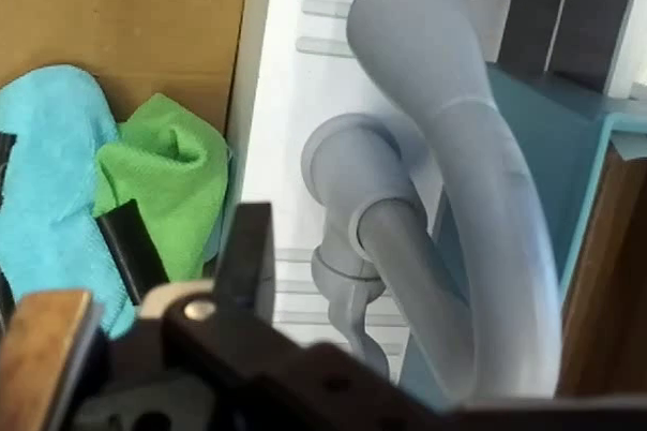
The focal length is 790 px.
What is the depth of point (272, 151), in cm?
38.4
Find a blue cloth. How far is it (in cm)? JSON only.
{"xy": [57, 182], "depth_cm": 41.9}
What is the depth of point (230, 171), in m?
0.43
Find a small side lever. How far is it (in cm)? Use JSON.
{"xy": [346, 284], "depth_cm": 35.1}
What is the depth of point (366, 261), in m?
0.34
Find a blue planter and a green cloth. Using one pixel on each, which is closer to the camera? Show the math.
Blue planter: pixel (550, 124), depth ≈ 25.9 cm
Green cloth: pixel (165, 172), depth ≈ 37.5 cm
Compare the depths: 25.9 < 37.5
Answer: blue planter
